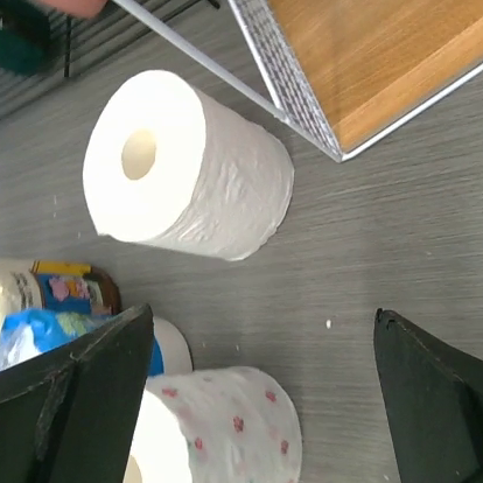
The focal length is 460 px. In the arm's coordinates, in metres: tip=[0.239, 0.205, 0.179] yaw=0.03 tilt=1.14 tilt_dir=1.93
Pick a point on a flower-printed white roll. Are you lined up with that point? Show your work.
Flower-printed white roll: pixel (208, 466)
Spot straight below the gripper: (418, 331)
Offset right in the picture: about -0.080 m
Offset up in the picture: about -0.071 m
Picture right, in the arm's axes = (cos(yaw), sin(yaw)) = (cos(0.03), sin(0.03)) = (1.000, 0.030)
Picture up, in the arm's axes = (-sin(yaw), cos(yaw)) = (-0.030, 1.000)
Move = offset right * picture right + offset up * picture up = -0.080 * (1.000, 0.030) + (-0.071) * (-0.030, 1.000) = (-0.078, -0.073) m
New position = tip + move = (0.239, 0.205) + (-0.078, -0.073) = (0.161, 0.132) m
Length of the move = sqrt((-0.078)^2 + (-0.073)^2) = 0.107 m
Lined up (within 0.02 m)? 0.107 >= 0.02, so no
